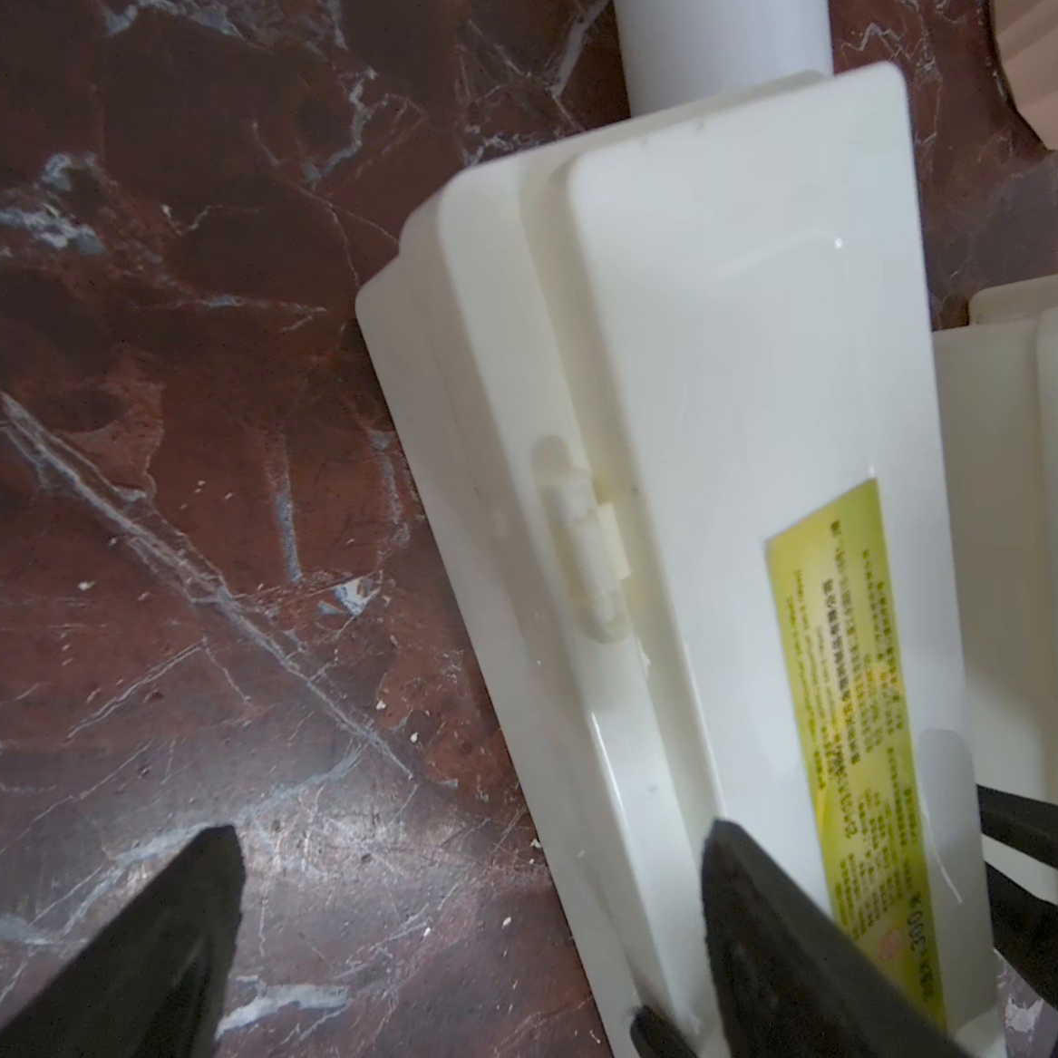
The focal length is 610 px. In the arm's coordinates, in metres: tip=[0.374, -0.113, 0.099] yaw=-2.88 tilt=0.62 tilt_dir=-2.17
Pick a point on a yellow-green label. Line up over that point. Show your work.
Yellow-green label: pixel (830, 553)
Going straight down, the gripper lands at: (322, 680)
Gap right in the image ≈ 0.077 m
Gap up in the image ≈ 0.040 m
Image right, in the arm's axes = (cos(yaw), sin(yaw)) = (cos(-2.88), sin(-2.88)) = (-0.966, -0.259)
Image up, in the arm's axes = (-sin(yaw), cos(yaw)) = (0.259, -0.966)
Move = gap right · image right + gap up · image up = 0.077 · (-0.966, -0.259) + 0.040 · (0.259, -0.966) = (-0.064, -0.059) m
Goal = tip + move = (0.374, -0.113) + (-0.064, -0.059) = (0.310, -0.172) m
Distance to move = √((-0.064)² + (-0.059)²) = 0.087 m
Lined up before the move (within 0.02 m)? 0.087 ≥ 0.02, so no
